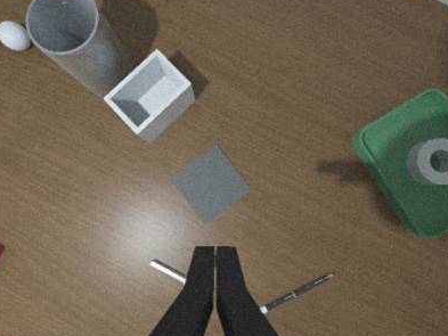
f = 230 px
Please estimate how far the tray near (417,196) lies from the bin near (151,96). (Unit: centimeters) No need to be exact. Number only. 42
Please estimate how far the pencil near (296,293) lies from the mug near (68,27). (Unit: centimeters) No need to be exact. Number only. 47
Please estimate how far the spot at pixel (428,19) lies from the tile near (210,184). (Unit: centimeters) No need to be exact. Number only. 42
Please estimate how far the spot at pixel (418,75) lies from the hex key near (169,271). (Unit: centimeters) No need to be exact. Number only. 47
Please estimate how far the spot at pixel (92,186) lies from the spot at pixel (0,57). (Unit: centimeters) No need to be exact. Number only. 26
